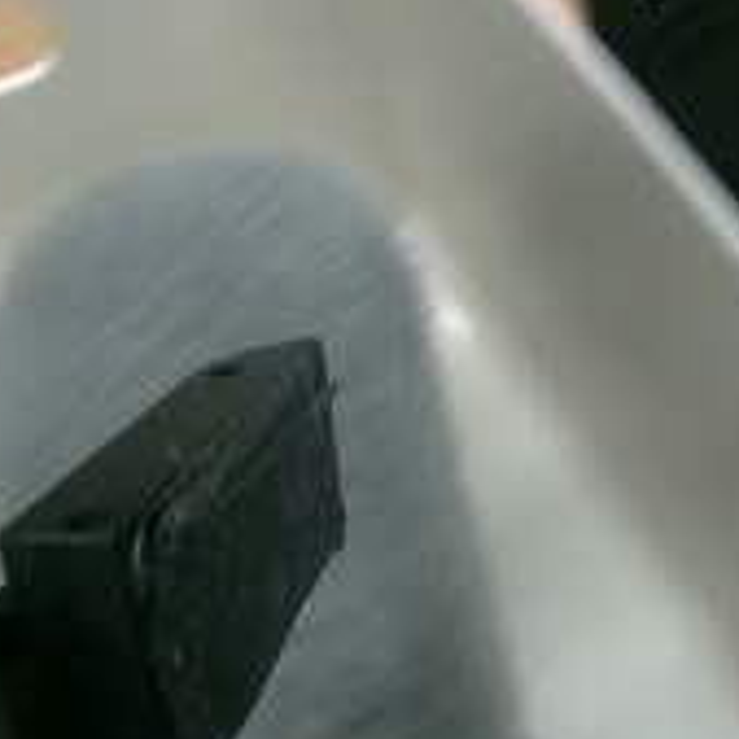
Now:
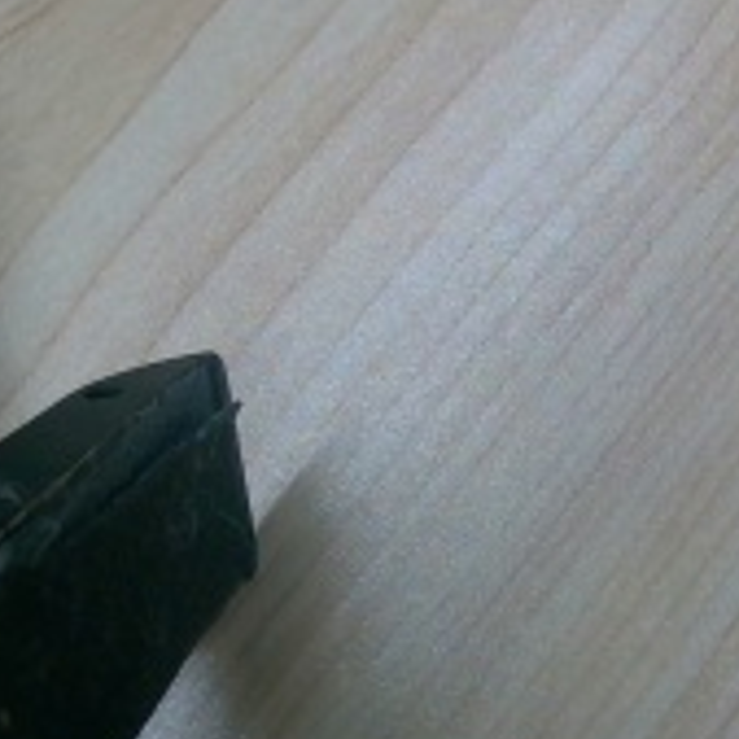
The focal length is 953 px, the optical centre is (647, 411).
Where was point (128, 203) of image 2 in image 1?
out of view
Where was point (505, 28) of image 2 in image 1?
out of view
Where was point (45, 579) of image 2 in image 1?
on the gripper
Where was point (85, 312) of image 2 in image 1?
out of view
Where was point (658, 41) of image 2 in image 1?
out of view
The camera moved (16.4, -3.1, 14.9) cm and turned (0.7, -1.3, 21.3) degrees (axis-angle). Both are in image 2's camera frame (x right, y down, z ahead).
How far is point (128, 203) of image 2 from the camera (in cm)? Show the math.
In image 1: out of view, so can't triangulate
Estimated depth ≈ 11.1 cm
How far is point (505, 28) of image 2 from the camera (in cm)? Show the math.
In image 1: out of view, so can't triangulate
Estimated depth ≈ 12.1 cm
